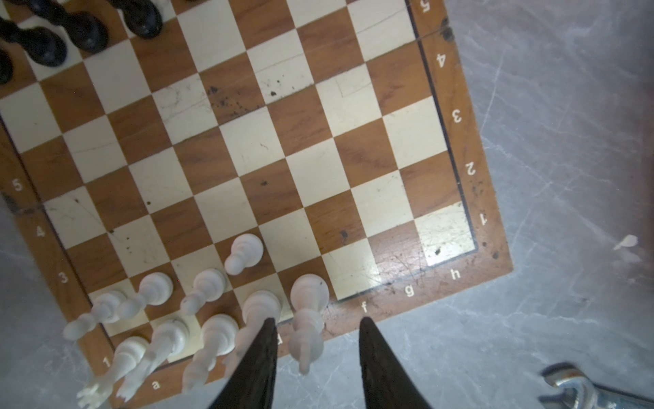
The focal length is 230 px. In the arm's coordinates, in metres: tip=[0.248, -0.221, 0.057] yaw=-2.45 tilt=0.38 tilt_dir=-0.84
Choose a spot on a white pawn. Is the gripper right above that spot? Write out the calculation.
White pawn: pixel (105, 304)
Going straight down, the gripper lands at: (317, 332)
Offset right in the picture ≈ -0.109 m
Offset up in the picture ≈ -0.001 m
Picture right, in the arm's axes = (cos(yaw), sin(yaw)) = (cos(-2.45), sin(-2.45)) = (-0.770, -0.638)
Picture up, in the arm's axes = (-sin(yaw), cos(yaw)) = (0.638, -0.770)
Move = offset right × picture right + offset up × picture up = -0.109 × (-0.770, -0.638) + (-0.001) × (0.638, -0.770) = (0.083, 0.070) m
Target = tip + move = (0.248, -0.221) + (0.083, 0.070) = (0.331, -0.151) m
Distance to move = √(0.083² + 0.070²) = 0.109 m
Lined up (within 0.02 m)? 0.109 ≥ 0.02, so no
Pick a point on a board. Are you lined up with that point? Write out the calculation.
Board: pixel (284, 122)
Going straight down, the gripper lands at: (317, 332)
Offset right in the picture ≈ -0.017 m
Offset up in the picture ≈ 0.085 m
Picture right, in the arm's axes = (cos(yaw), sin(yaw)) = (cos(-2.45), sin(-2.45)) = (-0.770, -0.638)
Picture up, in the arm's axes = (-sin(yaw), cos(yaw)) = (0.638, -0.770)
Move = offset right × picture right + offset up × picture up = -0.017 × (-0.770, -0.638) + 0.085 × (0.638, -0.770) = (0.067, -0.055) m
Target = tip + move = (0.248, -0.221) + (0.067, -0.055) = (0.315, -0.276) m
Distance to move = √(0.067² + (-0.055)²) = 0.087 m
Lined up (within 0.02 m)? 0.087 ≥ 0.02, so no
